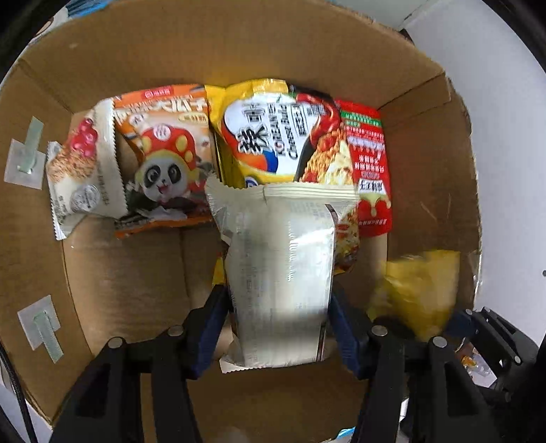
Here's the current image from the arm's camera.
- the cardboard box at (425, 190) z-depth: 158 millimeters.
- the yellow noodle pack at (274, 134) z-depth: 141 millimeters.
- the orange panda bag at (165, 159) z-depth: 121 millimeters.
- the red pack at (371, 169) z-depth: 186 millimeters.
